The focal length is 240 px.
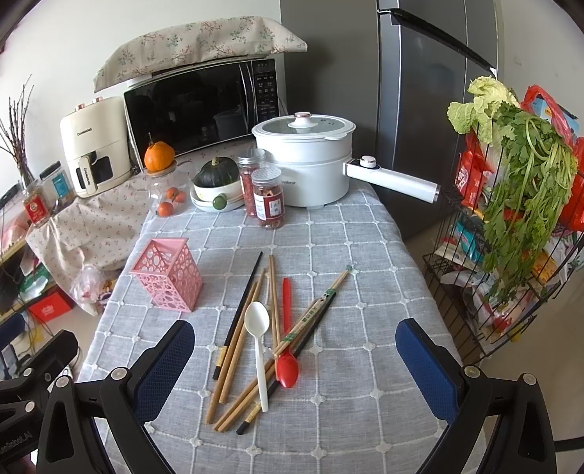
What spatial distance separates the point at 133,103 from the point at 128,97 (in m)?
0.022

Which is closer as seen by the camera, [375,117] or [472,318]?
[472,318]

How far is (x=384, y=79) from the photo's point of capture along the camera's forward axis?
19.41 inches

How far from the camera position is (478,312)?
354mm

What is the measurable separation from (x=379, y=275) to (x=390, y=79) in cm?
48.7

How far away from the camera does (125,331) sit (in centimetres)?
31.4

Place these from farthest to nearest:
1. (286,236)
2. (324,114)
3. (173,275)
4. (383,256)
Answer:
(324,114) → (286,236) → (383,256) → (173,275)

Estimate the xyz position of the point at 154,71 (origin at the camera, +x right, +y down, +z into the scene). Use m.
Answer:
(-0.347, -0.425, 0.425)

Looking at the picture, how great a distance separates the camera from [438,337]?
0.895 ft

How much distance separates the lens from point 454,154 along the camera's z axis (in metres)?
0.747

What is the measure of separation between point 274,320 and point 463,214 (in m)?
0.377

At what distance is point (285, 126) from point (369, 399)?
0.535 meters

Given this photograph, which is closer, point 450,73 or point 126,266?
point 126,266

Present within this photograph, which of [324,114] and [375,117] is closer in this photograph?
[375,117]

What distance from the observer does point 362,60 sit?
52.0cm

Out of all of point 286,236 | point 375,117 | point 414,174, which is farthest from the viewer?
point 414,174

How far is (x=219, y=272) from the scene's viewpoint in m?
0.413

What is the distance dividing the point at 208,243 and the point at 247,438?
373 mm

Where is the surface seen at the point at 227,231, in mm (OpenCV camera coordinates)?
(-138, -12, 503)

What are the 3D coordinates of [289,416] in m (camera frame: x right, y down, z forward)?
(-0.004, 0.205, 0.219)

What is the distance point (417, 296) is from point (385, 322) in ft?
0.245

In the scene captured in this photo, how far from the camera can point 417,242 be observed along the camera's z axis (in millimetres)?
878

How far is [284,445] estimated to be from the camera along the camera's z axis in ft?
0.622
